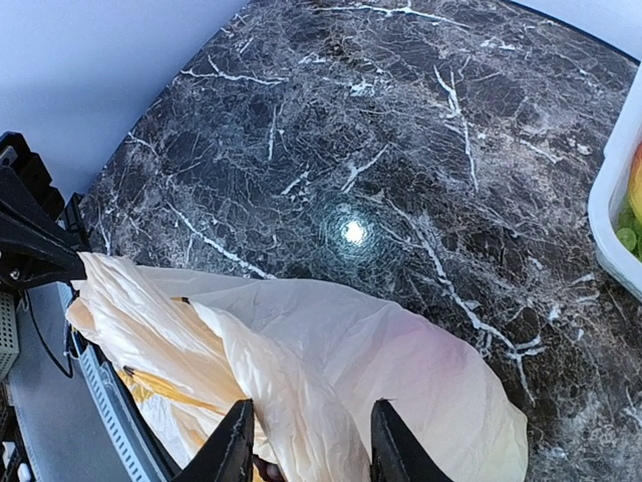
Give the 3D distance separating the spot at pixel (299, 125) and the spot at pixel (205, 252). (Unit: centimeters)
19.4
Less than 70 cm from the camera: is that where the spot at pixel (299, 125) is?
Yes
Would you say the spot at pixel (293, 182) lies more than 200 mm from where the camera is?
Yes
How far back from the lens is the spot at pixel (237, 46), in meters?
0.532
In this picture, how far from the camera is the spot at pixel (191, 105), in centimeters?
52.6
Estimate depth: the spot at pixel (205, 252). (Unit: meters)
0.407
